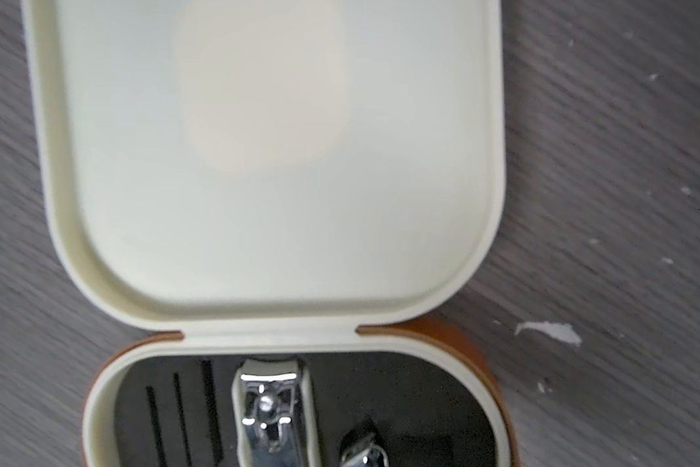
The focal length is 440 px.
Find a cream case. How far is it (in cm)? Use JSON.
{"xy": [267, 55], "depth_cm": 10.1}
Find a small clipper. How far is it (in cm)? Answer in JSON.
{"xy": [267, 383], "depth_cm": 10.3}
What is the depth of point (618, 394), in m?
0.11
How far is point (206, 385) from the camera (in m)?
0.11
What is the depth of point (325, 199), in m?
0.10
